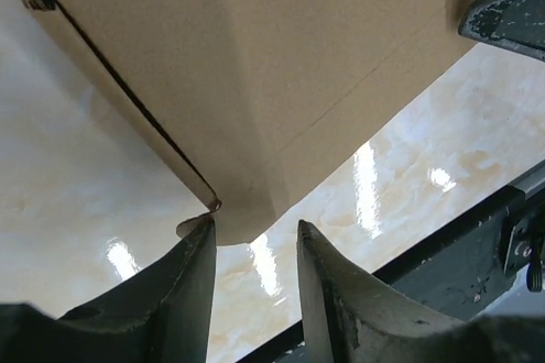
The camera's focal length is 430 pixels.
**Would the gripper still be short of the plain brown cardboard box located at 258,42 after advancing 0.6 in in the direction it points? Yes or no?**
yes

